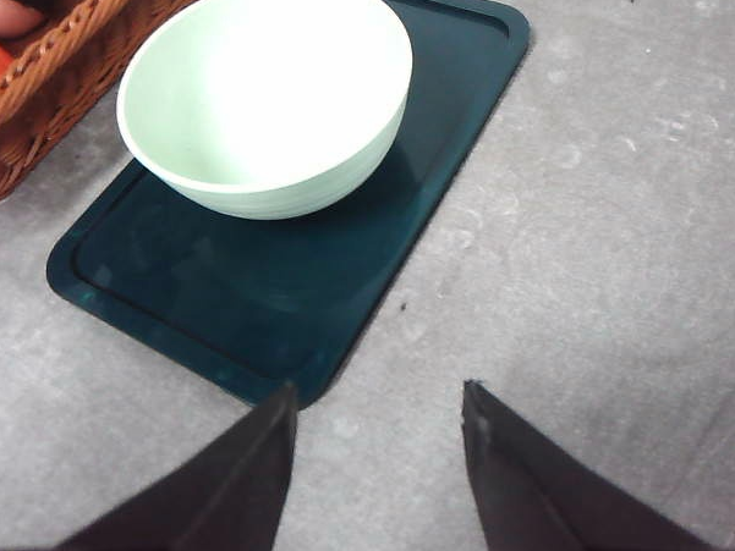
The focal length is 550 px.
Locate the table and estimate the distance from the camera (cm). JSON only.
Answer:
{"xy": [610, 221], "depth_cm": 26.0}

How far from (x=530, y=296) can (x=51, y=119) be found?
27.6cm

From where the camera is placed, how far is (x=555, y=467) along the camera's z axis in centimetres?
8.6

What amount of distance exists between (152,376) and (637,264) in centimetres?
22.5

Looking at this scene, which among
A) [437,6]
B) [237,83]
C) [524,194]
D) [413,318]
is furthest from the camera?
[437,6]

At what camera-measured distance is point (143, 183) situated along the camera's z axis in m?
0.30

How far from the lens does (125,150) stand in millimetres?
321

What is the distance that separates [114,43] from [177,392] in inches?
8.37

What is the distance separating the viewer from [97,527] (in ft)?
0.24

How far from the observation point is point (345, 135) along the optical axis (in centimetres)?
29.0

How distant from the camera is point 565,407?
0.737ft

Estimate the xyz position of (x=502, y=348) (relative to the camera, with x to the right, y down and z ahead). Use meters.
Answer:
(0.058, 0.032, 0.239)

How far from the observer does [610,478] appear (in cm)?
21.1

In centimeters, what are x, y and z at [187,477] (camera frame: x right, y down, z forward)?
(-2.7, 3.0, 8.5)

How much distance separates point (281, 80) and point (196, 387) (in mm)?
167

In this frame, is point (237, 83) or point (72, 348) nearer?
point (72, 348)

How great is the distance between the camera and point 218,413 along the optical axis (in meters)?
0.24

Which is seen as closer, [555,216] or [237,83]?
[555,216]
